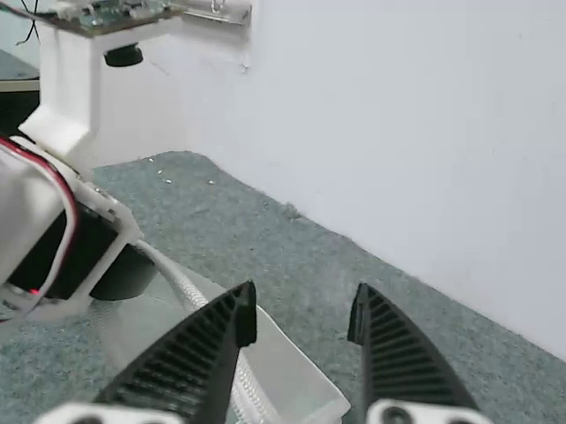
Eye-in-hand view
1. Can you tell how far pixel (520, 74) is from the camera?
389mm
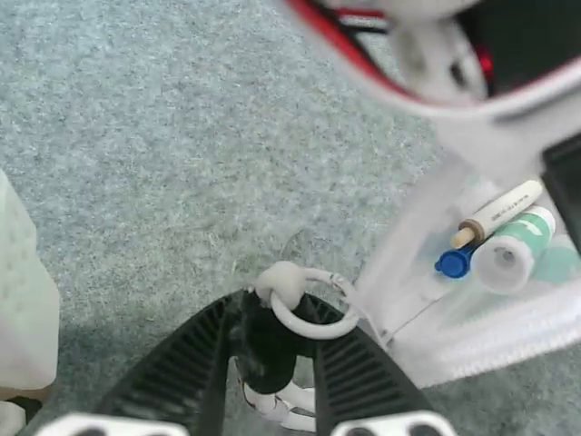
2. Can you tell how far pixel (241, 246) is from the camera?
225mm
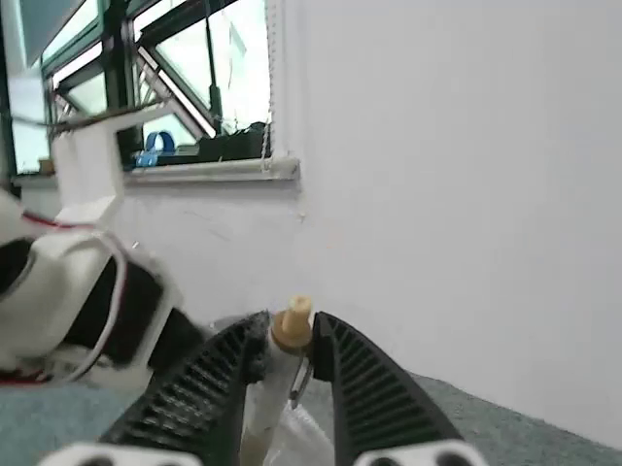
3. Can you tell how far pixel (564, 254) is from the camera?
408mm
